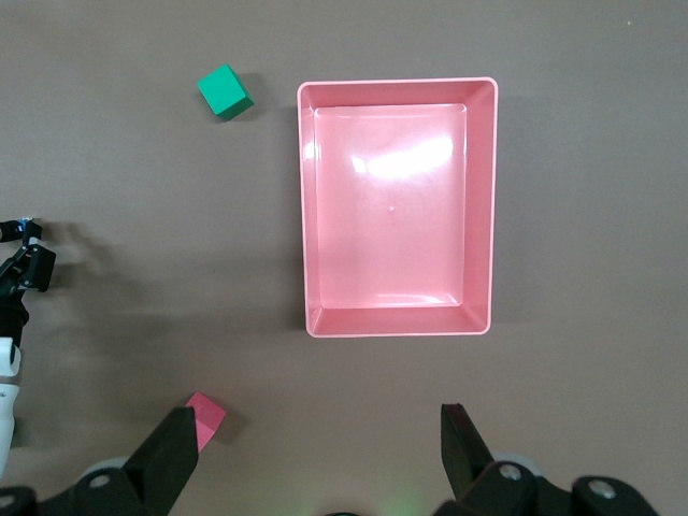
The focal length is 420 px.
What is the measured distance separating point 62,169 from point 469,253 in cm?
61.2

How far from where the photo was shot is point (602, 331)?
2.109 feet

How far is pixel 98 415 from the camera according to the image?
68.3 centimetres

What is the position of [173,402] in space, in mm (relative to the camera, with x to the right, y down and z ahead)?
(-283, 234, 677)

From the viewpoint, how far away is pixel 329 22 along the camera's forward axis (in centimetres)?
57.1

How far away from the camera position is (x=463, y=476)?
0.119m

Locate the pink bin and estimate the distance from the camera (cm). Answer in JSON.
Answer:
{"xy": [398, 84], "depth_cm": 50.3}

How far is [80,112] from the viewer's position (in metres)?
0.597

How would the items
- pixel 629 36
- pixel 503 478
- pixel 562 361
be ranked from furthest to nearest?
pixel 562 361
pixel 629 36
pixel 503 478

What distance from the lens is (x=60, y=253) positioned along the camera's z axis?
2.081 feet

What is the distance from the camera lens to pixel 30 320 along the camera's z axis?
2.146 ft

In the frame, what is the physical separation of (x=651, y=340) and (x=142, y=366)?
808mm

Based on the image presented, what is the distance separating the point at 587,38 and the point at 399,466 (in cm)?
70.5

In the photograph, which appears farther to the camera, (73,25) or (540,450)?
(540,450)

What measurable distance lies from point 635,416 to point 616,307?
19.0cm

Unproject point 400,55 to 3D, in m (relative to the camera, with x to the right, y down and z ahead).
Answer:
(0.075, -0.285, 0.577)

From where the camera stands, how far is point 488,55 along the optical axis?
22.62 inches

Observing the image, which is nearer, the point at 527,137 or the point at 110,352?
the point at 527,137
